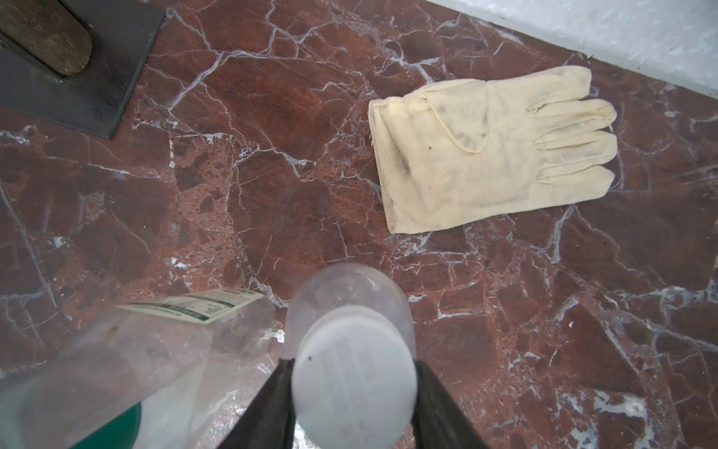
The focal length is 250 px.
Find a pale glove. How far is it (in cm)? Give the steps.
Location: (493, 147)
Opposite edges: (377, 167), (611, 124)
Size in the image = sqrt((611 - 377)^2 + (167 - 124)^2) = 238 px
True size ≈ 24.5 cm
Depth = focal length * true size / size in the image = 250 * 24.5 / 238 = 25.7 cm
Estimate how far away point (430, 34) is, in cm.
28.3
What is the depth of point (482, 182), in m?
0.255
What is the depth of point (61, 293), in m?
0.231
